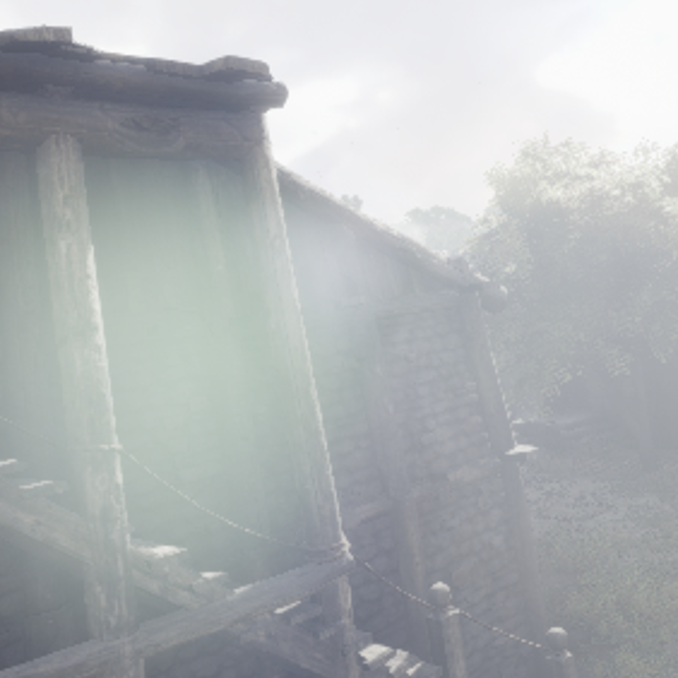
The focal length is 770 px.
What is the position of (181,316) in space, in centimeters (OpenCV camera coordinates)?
(-204, -39, 1061)

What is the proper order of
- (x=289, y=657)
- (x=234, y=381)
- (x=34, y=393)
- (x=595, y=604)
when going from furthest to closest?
1. (x=595, y=604)
2. (x=234, y=381)
3. (x=34, y=393)
4. (x=289, y=657)

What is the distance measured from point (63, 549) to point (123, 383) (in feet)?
9.77

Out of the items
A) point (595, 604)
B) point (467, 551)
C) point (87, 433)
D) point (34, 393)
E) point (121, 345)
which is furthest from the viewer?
point (595, 604)

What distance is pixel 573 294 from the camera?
24.4 meters

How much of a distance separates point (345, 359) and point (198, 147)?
458 centimetres

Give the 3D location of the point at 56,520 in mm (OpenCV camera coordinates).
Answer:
(-2441, 1507, 7494)

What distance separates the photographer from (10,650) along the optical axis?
9.25 metres

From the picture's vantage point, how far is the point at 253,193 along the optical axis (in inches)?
354

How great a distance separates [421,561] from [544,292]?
47.3ft

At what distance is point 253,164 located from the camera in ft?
29.5

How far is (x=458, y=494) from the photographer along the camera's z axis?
42.5ft

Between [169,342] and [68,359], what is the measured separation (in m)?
2.91

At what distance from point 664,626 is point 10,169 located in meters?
12.5

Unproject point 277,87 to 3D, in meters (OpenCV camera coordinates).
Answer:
(-0.72, -3.04, 8.96)

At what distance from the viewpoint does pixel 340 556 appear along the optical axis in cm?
893

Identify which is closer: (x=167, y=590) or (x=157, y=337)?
(x=167, y=590)

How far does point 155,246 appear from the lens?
10529 millimetres

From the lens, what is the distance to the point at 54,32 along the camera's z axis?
22.1 ft

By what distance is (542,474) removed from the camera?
26317 millimetres

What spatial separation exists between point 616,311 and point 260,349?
53.7 ft

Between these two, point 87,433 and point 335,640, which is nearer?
point 87,433

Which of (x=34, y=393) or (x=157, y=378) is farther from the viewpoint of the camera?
(x=157, y=378)
